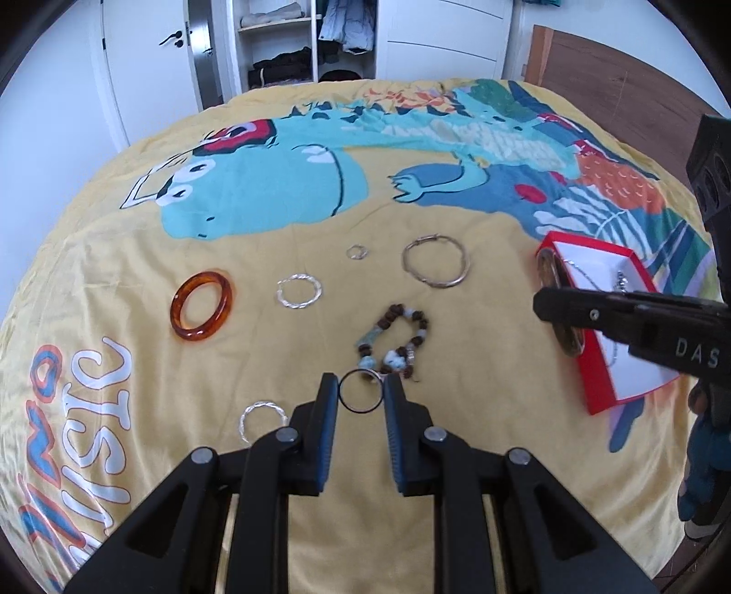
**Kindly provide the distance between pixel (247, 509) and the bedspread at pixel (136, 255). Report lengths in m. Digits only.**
0.378

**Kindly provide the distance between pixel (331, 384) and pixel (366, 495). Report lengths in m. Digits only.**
0.111

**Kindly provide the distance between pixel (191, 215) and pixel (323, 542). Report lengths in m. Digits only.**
0.400

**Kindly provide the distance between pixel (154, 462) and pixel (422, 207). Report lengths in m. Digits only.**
0.391

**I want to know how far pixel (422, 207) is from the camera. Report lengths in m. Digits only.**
0.329

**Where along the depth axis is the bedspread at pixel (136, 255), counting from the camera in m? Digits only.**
0.281

